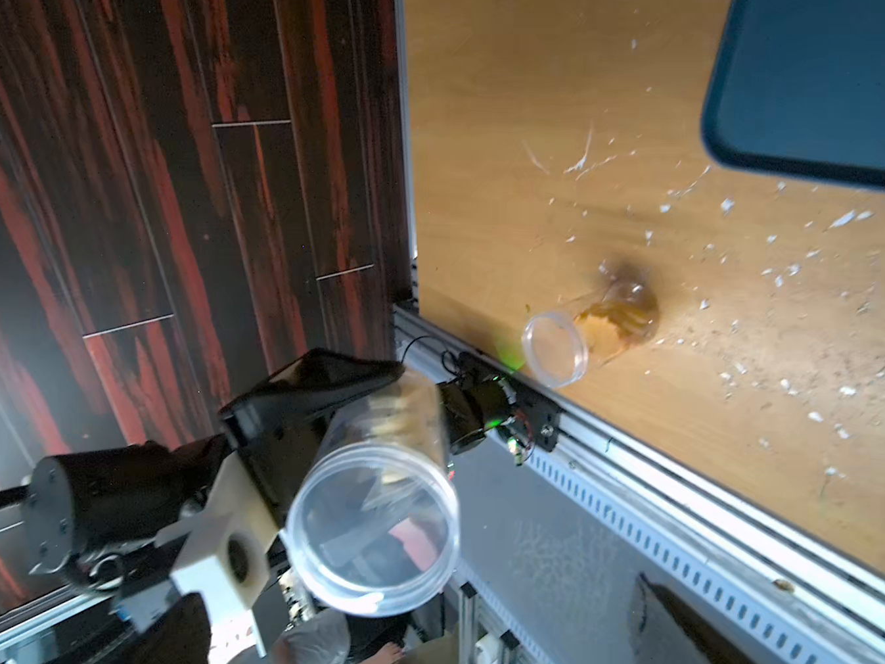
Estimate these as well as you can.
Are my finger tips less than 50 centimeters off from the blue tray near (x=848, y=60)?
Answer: Yes
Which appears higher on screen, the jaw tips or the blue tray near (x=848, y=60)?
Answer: The blue tray near (x=848, y=60)
